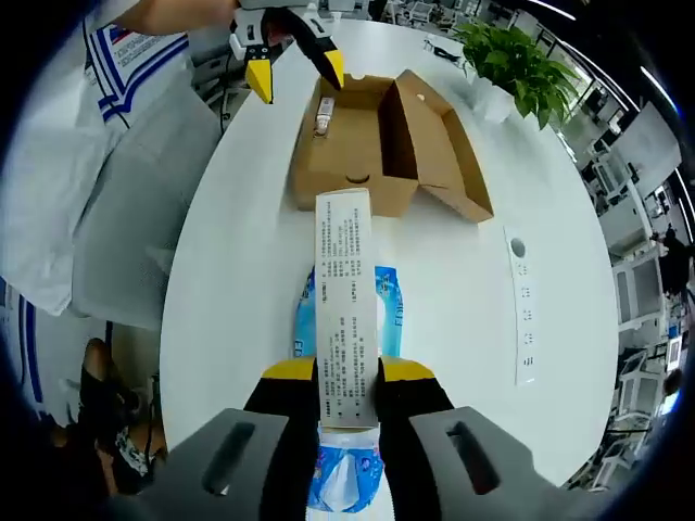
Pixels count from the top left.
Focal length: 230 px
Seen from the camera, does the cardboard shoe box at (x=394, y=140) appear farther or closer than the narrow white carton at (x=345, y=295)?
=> Farther.
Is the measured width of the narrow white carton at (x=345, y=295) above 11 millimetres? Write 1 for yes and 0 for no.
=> 1
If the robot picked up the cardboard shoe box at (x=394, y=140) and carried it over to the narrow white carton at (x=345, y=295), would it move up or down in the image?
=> Down.
